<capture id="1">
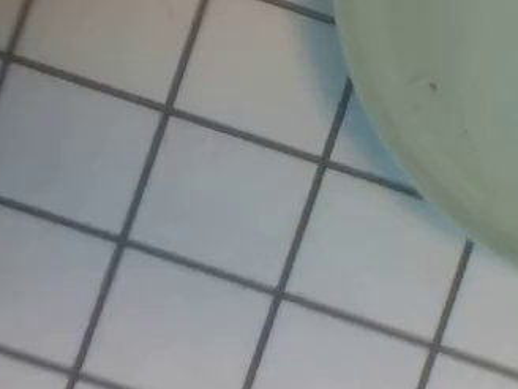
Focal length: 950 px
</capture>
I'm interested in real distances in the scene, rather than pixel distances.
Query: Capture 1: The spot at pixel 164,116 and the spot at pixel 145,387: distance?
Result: roughly 8.1 cm
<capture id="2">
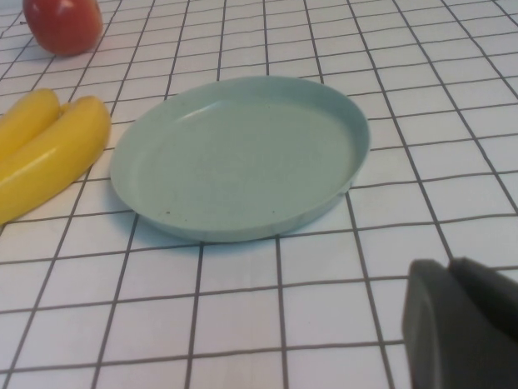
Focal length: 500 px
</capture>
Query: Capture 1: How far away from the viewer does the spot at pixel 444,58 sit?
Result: roughly 28.2 cm
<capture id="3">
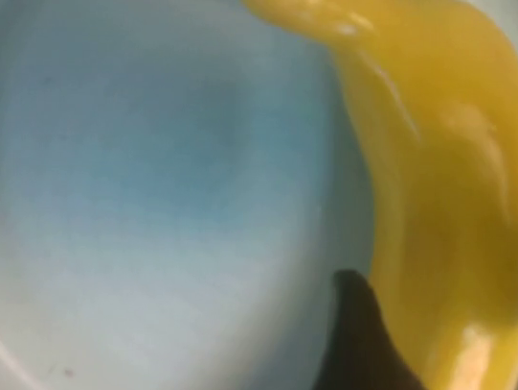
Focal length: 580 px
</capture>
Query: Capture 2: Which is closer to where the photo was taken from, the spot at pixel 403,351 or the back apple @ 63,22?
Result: the spot at pixel 403,351
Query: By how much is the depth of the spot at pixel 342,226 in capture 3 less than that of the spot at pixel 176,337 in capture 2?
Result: 11.1 cm
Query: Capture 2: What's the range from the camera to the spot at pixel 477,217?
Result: roughly 32.4 cm
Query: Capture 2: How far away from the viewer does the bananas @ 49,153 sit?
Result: roughly 37.6 cm
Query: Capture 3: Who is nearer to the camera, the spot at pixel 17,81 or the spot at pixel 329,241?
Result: the spot at pixel 17,81
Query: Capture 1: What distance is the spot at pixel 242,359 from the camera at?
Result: roughly 28.5 cm
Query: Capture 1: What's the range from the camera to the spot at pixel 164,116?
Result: roughly 29.2 cm
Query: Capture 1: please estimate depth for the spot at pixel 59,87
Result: roughly 29.5 cm
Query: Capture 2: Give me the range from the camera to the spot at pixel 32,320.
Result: roughly 30.5 cm
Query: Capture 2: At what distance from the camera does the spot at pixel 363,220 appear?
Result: roughly 33.5 cm
